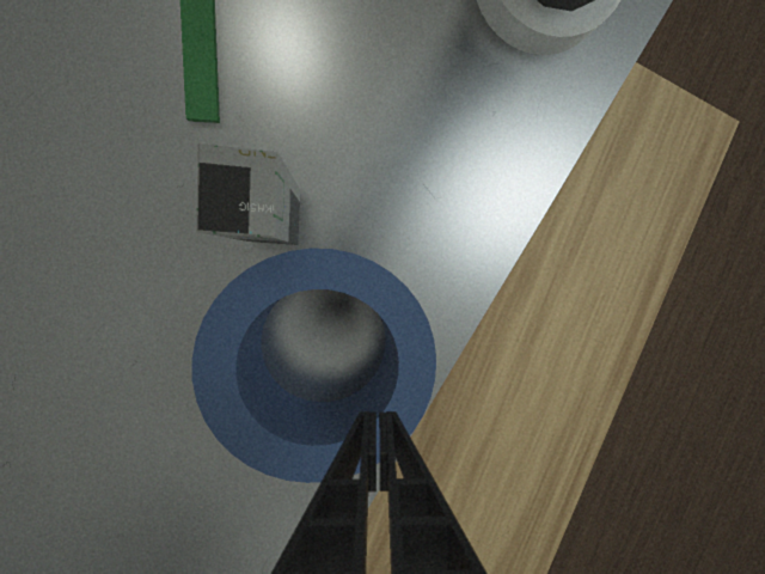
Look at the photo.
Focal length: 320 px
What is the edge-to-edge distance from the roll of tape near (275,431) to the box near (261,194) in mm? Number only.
5

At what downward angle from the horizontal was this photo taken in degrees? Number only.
81

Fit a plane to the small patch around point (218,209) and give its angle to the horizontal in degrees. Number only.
0

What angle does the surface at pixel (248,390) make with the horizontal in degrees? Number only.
90

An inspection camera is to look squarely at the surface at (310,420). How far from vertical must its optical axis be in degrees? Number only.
90

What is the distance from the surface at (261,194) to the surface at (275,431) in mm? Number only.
110

